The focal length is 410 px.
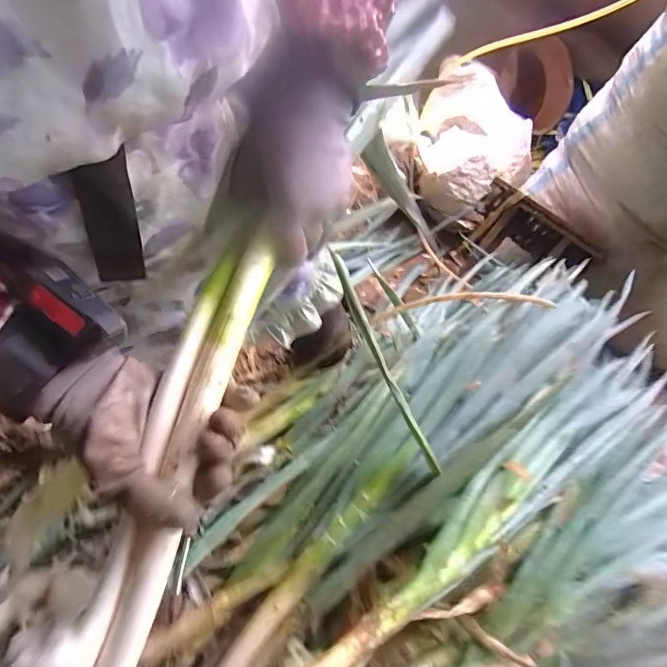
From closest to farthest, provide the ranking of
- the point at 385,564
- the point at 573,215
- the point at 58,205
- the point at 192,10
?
1. the point at 192,10
2. the point at 58,205
3. the point at 385,564
4. the point at 573,215

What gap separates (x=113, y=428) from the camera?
268 mm

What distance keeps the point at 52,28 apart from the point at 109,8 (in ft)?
0.079

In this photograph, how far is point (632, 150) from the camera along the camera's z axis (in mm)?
920

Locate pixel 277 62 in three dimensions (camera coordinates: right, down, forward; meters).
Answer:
(-0.041, -0.197, 0.295)

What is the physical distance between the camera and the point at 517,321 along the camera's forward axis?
0.731 meters

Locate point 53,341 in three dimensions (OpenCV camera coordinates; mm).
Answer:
(-183, 5, 267)

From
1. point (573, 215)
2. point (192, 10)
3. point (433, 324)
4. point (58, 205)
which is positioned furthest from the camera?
point (573, 215)

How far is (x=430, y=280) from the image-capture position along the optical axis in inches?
50.10

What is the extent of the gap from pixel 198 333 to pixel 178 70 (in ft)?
0.569

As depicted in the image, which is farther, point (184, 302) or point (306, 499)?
point (306, 499)

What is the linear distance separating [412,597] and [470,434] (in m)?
0.248

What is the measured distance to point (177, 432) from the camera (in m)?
0.294

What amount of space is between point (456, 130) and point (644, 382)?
0.887 m

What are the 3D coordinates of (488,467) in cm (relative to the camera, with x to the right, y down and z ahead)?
(20.0, 17.3, 53.9)

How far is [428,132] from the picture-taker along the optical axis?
1.332 meters

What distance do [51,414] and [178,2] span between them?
0.816 feet

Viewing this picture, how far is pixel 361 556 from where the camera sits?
1.796 ft

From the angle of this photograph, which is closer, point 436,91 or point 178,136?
point 178,136

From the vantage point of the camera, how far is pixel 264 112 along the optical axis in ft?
1.010

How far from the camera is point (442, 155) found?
1277mm

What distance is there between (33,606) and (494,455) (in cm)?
84.2

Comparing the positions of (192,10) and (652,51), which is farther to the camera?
(652,51)
